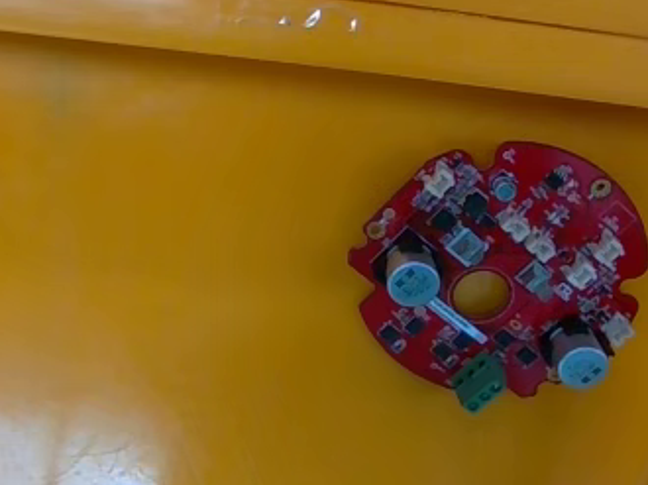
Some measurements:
<question>Before the grasp: does the circuit board fit within a 0.05 m grip aperture?</question>
<answer>No.</answer>
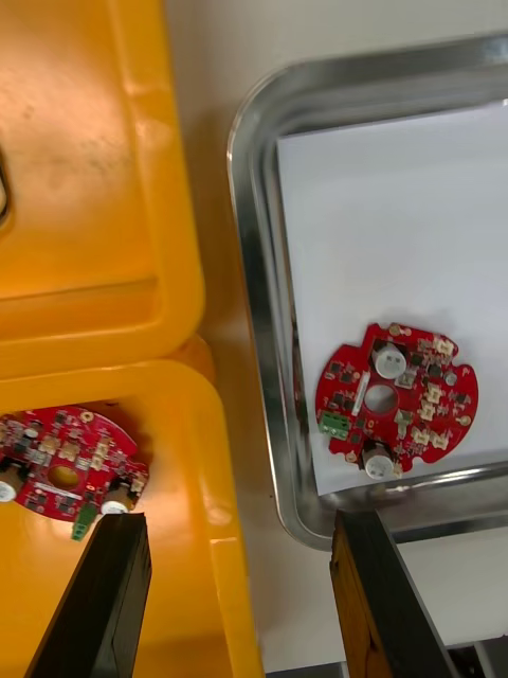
<question>Before the grasp: does the red circuit board @ (433,406) fit within a 0.048 m grip aperture?</question>
<answer>No.</answer>
